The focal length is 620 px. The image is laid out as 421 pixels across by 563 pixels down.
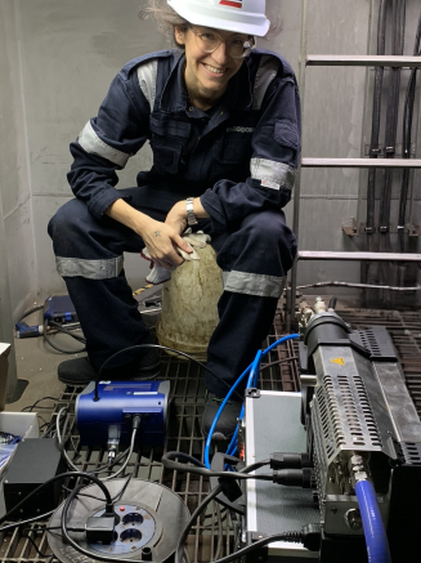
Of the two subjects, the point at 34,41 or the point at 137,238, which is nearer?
the point at 137,238

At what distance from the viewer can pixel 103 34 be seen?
108 inches

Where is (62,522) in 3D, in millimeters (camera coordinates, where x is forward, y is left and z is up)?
(1334, 308, -500)

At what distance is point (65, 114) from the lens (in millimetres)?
2865

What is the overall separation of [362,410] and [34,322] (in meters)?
2.12

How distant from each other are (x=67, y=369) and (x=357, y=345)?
1260 mm

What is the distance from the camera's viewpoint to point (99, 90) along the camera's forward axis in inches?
112

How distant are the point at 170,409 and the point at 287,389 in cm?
39

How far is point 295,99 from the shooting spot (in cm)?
203

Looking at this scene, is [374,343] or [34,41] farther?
[34,41]

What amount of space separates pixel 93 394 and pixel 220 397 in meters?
0.38

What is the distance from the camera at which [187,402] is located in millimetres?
2015

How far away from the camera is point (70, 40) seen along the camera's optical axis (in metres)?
2.76

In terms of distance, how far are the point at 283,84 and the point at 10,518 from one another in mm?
1478

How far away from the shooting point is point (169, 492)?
1468 mm

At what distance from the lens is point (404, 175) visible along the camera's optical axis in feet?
9.16

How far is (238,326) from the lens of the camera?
1.89m

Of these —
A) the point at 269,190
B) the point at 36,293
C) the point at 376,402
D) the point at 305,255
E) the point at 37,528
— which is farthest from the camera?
the point at 36,293

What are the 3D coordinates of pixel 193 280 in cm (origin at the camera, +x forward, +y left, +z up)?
(209, 6, 1)

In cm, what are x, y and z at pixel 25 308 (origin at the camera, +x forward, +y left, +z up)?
(291, 86, -12)

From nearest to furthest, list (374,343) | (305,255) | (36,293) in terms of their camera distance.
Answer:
1. (374,343)
2. (305,255)
3. (36,293)

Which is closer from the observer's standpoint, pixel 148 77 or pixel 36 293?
pixel 148 77

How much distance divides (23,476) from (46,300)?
51.3 inches
